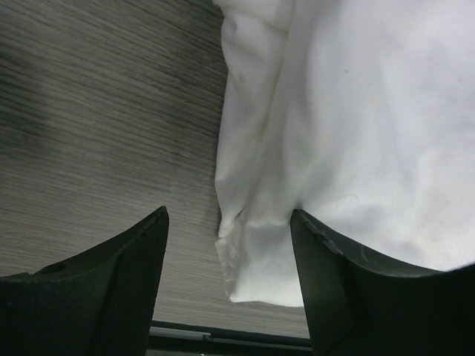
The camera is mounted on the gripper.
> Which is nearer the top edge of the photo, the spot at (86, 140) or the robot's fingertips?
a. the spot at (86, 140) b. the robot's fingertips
a
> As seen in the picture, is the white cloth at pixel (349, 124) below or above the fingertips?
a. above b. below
a
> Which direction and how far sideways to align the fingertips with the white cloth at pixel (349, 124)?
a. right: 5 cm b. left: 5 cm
a
